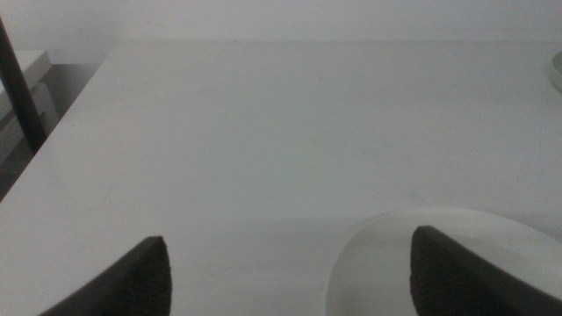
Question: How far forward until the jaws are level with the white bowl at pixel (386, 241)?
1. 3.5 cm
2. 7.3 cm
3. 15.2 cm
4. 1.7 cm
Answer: 3

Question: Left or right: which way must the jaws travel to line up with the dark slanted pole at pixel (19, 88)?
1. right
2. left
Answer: 2

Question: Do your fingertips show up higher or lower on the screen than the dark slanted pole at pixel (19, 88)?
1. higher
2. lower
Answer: 2

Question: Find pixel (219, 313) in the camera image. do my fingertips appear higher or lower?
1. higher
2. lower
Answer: 1

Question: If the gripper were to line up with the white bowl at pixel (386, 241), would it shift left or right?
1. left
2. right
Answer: 2

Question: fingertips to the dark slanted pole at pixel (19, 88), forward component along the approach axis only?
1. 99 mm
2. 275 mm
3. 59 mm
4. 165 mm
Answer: 2

